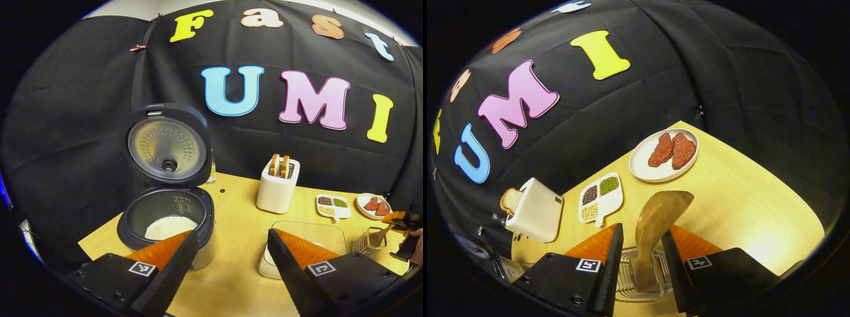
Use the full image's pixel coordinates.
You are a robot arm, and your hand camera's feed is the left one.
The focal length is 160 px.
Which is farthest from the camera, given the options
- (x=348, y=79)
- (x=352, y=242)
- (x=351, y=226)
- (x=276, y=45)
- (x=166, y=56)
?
(x=166, y=56)

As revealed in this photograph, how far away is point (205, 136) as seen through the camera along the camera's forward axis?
341 millimetres

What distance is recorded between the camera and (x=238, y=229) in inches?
18.29

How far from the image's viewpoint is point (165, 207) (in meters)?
0.45

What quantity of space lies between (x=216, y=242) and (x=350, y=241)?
1.462ft

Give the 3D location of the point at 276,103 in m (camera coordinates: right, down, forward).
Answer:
(0.303, -0.305, 0.664)

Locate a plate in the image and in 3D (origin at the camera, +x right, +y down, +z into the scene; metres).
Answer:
(360,203), at (0.629, 0.223, 0.413)

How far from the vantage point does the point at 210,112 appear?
797mm

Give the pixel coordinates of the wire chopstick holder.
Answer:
(367,244)

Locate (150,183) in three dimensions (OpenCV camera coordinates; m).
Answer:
(-0.186, 0.085, 0.447)

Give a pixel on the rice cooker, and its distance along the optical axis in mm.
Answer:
(164, 211), 455 mm

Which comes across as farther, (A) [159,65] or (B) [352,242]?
(A) [159,65]

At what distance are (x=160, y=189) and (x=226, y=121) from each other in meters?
0.52

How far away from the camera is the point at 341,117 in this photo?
52.3cm

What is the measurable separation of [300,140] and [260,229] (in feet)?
1.68

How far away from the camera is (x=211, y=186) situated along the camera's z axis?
0.74 m

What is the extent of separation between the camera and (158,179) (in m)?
0.43

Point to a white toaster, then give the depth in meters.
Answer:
[278,187], 0.468 meters

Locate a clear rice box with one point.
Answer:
(311,234)

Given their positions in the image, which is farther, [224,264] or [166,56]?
[166,56]

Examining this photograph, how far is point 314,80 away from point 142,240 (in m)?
0.91

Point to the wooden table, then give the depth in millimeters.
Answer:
[233, 275], 292 millimeters

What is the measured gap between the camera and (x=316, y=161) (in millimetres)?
657
